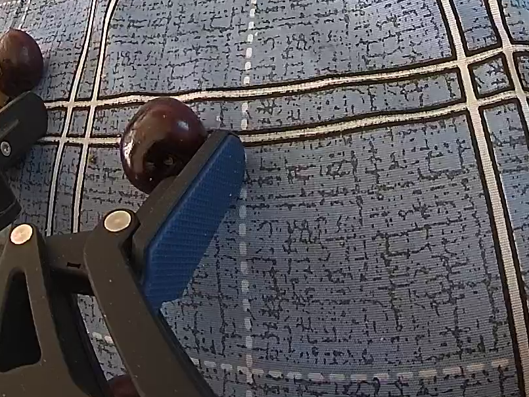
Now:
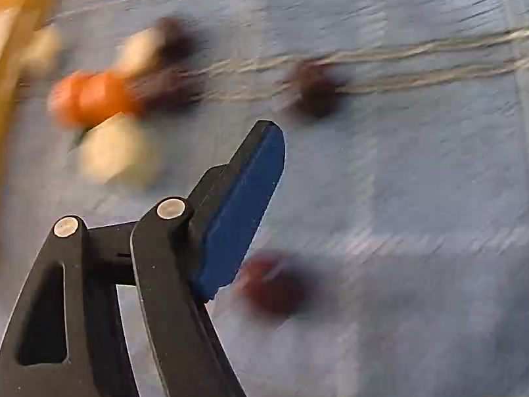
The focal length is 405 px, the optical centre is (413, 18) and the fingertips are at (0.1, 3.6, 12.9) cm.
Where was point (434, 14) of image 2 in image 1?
[337, 32]
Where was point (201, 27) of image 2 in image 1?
[48, 48]
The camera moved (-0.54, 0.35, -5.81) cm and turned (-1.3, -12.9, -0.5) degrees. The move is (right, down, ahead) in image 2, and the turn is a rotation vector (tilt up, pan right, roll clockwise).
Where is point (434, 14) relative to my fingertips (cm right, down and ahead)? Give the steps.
In image 1: (337, 32)
Lens distortion: small
Corrected for the turn = (337, 32) rotated by (1.3, 12.9, 0.5) degrees = (429, 22)
Disparity in y = 22 - 14 = 8 px, too small to triangulate
Depth ≈ 19.9 cm
Right of the camera = (x - centre x) × depth / focal length = (434 - 413) × 19.9 / 405 = 1.0 cm
Down from the camera = (y - centre y) × depth / focal length = (14 - 18) × 19.9 / 405 = -0.2 cm
From the fingertips = (right, down, depth) - fingertips = (1.0, -0.2, 19.9) - (0.1, 3.6, 12.9) = (0.9, -3.8, 7.0) cm
Between the fingers? no
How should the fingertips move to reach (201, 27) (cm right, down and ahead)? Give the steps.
In image 1: (48, 48)
Lens distortion: too large to triangulate
Depth ≈ 23.0 cm
Right of the camera ≈ -13.3 cm
Down from the camera ≈ 0.5 cm
From the fingertips = (right, down, depth) - fingertips = (-13.3, 0.5, 23.0) - (0.1, 3.6, 12.9) = (-13.4, -3.1, 10.1) cm
Between the fingers? no
